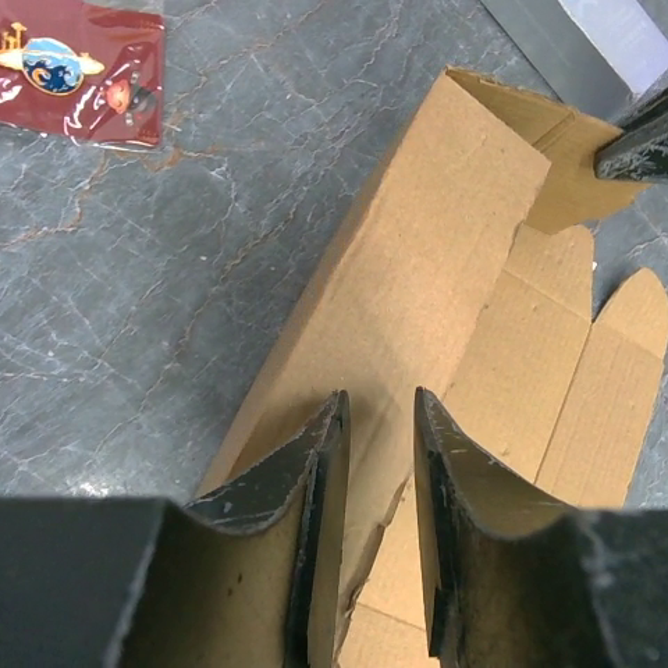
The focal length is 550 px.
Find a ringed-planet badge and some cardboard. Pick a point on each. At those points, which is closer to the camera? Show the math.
Ringed-planet badge: at (46, 61), depth ≈ 21.2 cm
Cardboard: at (423, 295), depth ≈ 16.6 cm
Compare the depths: 16.6 < 21.2
Answer: cardboard
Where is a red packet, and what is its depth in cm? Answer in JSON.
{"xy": [74, 68], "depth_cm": 21.8}
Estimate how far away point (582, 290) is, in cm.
28.9
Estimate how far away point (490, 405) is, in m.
0.262
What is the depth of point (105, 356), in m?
0.214
